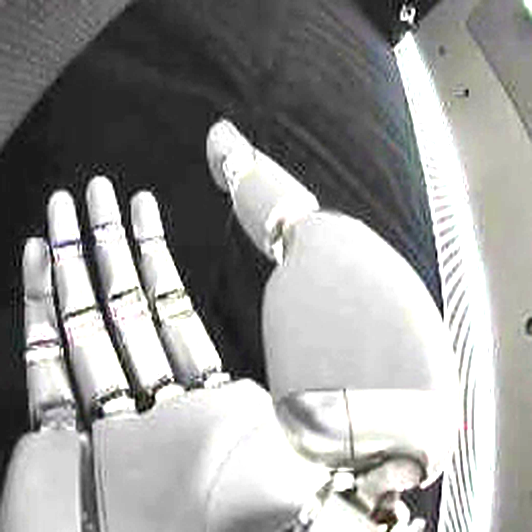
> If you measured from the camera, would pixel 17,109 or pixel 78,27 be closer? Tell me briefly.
Pixel 17,109 is nearer the lens.
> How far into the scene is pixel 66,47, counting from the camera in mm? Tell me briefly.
It's about 238 mm away.
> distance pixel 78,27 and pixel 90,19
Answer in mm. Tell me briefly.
31 mm or so.
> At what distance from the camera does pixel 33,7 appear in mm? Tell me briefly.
It's 140 mm away.
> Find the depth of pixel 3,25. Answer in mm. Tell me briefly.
Estimated at 117 mm.
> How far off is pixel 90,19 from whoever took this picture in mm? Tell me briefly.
It's about 258 mm away.
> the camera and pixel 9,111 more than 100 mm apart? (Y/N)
Y
